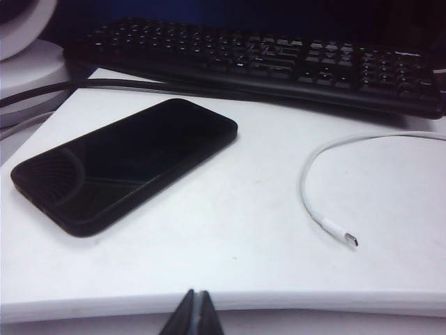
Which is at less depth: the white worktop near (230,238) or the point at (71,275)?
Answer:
point at (71,275)
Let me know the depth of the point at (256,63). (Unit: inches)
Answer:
14.3
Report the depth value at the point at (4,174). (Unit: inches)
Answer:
8.7
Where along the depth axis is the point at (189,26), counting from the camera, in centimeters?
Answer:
45.7
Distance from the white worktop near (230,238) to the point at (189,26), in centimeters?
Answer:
36.4
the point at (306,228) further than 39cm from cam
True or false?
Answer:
False.
